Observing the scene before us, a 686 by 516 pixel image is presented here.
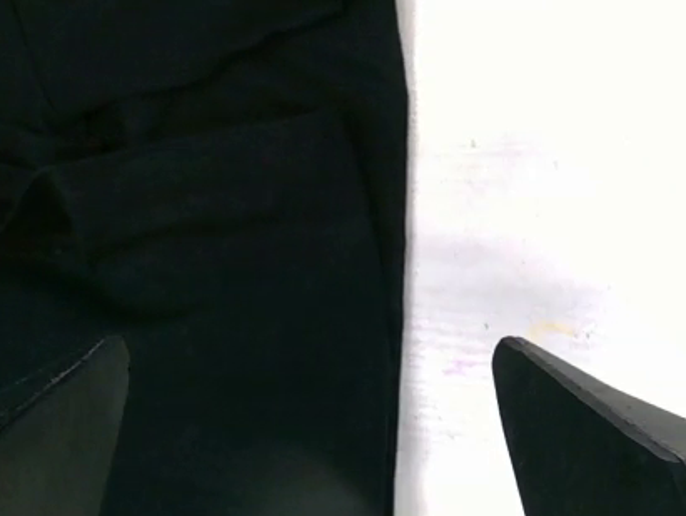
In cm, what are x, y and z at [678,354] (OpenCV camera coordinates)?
(11.7, 3.4, 23.2)

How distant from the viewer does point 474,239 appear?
0.243m

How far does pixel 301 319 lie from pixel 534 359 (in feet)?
0.434

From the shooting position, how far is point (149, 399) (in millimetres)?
277

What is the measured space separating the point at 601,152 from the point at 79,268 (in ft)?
0.687

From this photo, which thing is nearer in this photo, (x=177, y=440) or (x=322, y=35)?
(x=322, y=35)

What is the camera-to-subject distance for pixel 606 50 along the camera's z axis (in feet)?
0.729

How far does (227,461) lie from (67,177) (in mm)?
134

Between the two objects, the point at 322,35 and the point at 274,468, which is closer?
the point at 322,35

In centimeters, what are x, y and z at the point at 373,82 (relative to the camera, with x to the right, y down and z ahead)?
(1.0, -6.2, 23.5)

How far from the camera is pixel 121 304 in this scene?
27.1 centimetres

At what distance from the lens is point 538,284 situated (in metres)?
0.240

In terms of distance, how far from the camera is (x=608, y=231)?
231 mm

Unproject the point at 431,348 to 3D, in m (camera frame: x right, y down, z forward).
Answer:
(0.034, 0.035, 0.253)

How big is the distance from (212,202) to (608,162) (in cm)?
14.2

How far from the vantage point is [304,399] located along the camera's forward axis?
25.8 cm

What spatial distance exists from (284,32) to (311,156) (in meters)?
0.044

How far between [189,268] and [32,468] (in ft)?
0.541

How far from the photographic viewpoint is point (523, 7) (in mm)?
227

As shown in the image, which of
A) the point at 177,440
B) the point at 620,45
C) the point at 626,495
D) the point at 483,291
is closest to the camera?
the point at 626,495

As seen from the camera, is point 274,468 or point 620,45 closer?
point 620,45

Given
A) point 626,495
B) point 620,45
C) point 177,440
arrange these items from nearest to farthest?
point 626,495
point 620,45
point 177,440

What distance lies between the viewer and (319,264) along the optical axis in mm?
246
